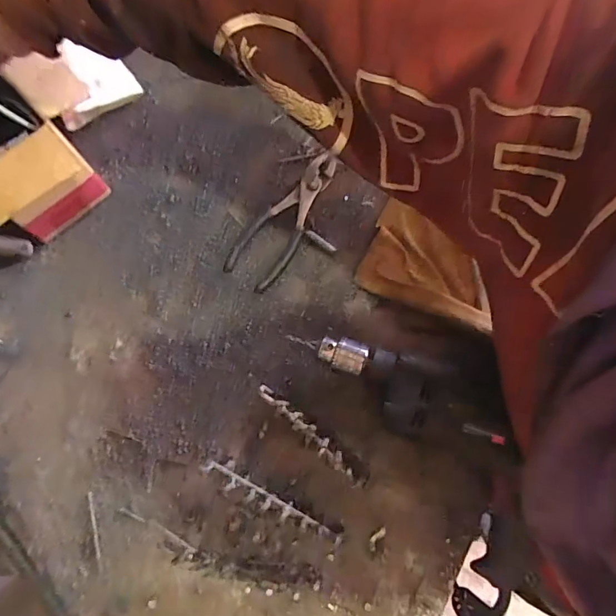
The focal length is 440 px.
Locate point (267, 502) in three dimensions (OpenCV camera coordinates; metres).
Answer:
(-0.039, 0.188, 0.426)

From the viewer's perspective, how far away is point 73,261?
0.553 m

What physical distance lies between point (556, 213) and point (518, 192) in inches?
1.05

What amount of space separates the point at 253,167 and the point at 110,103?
21.0cm

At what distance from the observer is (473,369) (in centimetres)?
48.2

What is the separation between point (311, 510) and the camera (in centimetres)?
47.6

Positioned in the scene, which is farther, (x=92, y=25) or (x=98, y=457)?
(x=98, y=457)

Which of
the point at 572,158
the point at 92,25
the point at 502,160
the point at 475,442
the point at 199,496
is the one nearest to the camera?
the point at 572,158

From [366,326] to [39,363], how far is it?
384 millimetres

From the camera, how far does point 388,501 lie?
0.474 m

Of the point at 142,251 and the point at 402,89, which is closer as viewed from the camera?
the point at 402,89

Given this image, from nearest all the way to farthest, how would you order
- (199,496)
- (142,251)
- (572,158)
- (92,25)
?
(572,158), (92,25), (199,496), (142,251)

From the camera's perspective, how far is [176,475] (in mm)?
494

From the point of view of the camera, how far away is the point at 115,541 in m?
0.465

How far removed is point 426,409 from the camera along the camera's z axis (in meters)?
0.442

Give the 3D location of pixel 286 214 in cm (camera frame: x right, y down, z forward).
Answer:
(-2.8, -12.2, 57.3)

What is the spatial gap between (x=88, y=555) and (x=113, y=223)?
0.382 meters

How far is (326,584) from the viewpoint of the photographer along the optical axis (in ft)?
1.489

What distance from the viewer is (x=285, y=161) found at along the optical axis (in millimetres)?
571

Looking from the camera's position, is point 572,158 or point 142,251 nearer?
point 572,158

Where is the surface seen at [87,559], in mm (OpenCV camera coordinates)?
(-230, 262, 460)

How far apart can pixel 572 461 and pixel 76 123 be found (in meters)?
0.662

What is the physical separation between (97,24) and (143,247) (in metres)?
0.279
